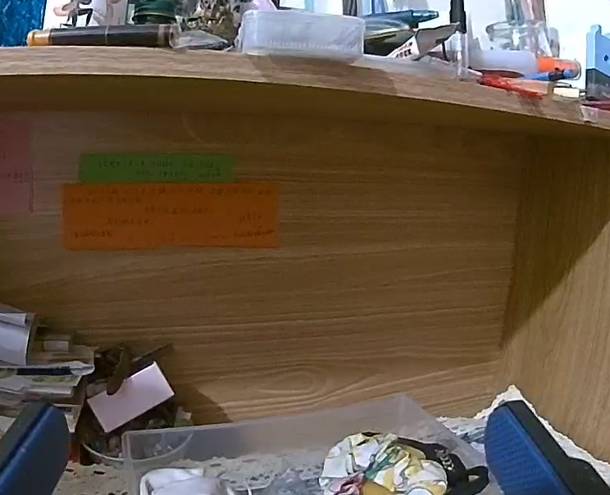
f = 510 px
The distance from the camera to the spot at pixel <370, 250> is 54.1 centimetres.
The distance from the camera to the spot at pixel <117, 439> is 39.2 centimetres.
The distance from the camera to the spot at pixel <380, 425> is 44.6 centimetres.
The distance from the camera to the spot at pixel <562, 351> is 52.2 centimetres.
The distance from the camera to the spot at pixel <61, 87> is 26.3 centimetres.
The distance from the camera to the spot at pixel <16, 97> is 29.1 centimetres.
